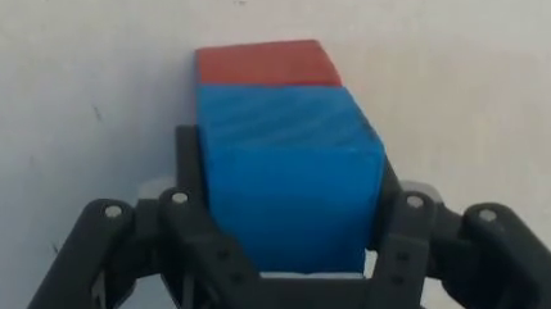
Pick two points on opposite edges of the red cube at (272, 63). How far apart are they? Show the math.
Real size ~ 4.9 cm
Opposite edges: (197, 65), (330, 62)
Size in the image = sqrt((330 - 197)**2 + (65 - 62)**2) = 133 px
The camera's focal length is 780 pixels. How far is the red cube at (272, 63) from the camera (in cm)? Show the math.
Distance from the camera = focal length * real size / size in the image = 780 * 4.9 / 133 = 28.7 cm
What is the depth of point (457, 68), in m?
0.32
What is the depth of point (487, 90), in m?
0.33
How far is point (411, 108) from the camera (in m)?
0.33
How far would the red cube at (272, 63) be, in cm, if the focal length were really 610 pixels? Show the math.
Distance from the camera = focal length * real size / size in the image = 610 * 4.9 / 133 = 22.5 cm
